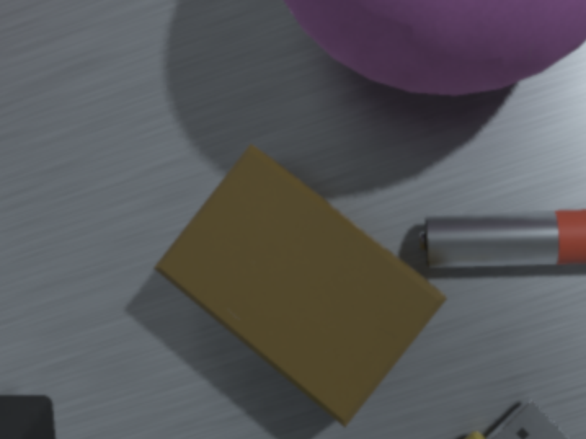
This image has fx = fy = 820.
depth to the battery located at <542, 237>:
15 centimeters
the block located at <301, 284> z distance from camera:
15 centimeters
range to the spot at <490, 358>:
16 centimeters
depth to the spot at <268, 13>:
18 centimeters
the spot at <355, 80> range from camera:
17 centimeters
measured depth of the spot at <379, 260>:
15 centimeters
